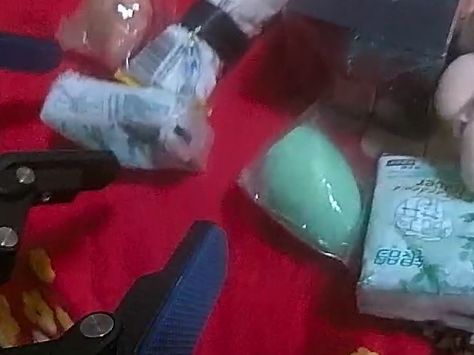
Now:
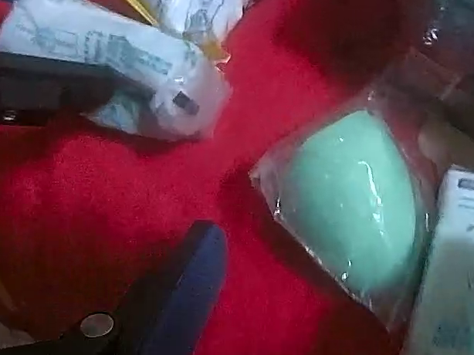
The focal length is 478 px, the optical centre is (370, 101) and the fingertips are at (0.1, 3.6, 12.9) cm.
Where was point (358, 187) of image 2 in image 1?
[313, 175]
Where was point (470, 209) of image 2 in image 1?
[396, 177]
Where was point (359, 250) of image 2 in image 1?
[319, 218]
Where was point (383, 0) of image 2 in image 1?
[308, 50]
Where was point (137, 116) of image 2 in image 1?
[150, 153]
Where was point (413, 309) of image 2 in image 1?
[363, 251]
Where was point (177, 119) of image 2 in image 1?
[177, 145]
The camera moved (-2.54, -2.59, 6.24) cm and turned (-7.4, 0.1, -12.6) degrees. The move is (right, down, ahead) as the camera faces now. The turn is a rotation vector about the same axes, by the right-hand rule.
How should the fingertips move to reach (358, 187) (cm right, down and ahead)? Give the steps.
Same point in image 1: (313, 175)
Lens distortion: small
Corrected for the turn = (313, 175) rotated by (7.4, -0.1, 12.6) degrees = (305, 99)
Shift in y = 99 - 187 = -88 px
Pixels from centre = 99 - 101 = -2 px
Depth = (focal length * move down - pixels from centre * move ahead) / shift = (478 * (-2.59) - (-2) * 6.24) / (-88) = (-1238.02 - (-12.48)) / (-88) = -1225.54 / (-88) = 13.9 cm
Right of the camera = (x - centre x) * depth / focal length = (358 - 370) * 13.9 / 478 = -0.3 cm
Down from the camera = (y - centre y) * depth / focal length = (187 - 101) * 13.9 / 478 = 2.5 cm
From the fingertips = (right, down, depth) - fingertips = (-0.3, 2.5, 13.9) - (0.1, 3.6, 12.9) = (-0.4, -1.1, 1.0) cm
If I closed now, would that point be between the fingertips? maybe
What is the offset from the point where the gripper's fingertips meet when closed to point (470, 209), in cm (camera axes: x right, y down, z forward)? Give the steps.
Same point in image 1: (396, 177)
Lens distortion: small
Corrected for the turn = (396, 177) rotated by (7.4, -0.1, 12.6) degrees = (385, 119)
Shift in y = 119 - 209 = -90 px
Pixels from centre = 119 - 101 = 18 px
Depth = (focal length * move down - pixels from centre * move ahead) / shift = (478 * (-2.59) - 18 * 6.24) / (-90) = (-1238.02 - 112.32) / (-90) = -1350.34 / (-90) = 15.0 cm
Right of the camera = (x - centre x) * depth / focal length = (470 - 370) * 15.0 / 478 = 3.1 cm
Down from the camera = (y - centre y) * depth / focal length = (209 - 101) * 15.0 / 478 = 3.4 cm
From the fingertips = (right, down, depth) - fingertips = (3.1, 3.4, 15.0) - (0.1, 3.6, 12.9) = (3.0, -0.2, 2.1) cm
If I closed now, would that point be between the fingertips? no
